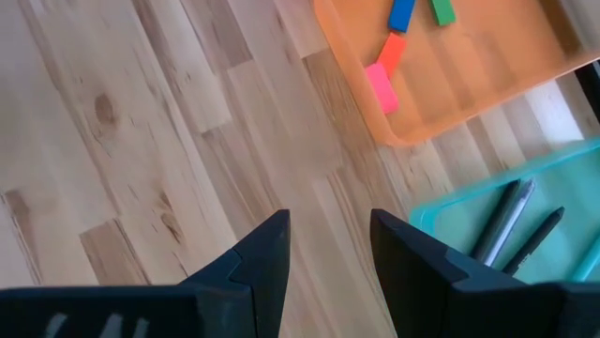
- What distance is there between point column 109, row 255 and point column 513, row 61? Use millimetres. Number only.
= 463
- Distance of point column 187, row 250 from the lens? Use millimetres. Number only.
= 291
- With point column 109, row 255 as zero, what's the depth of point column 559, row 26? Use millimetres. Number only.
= 48
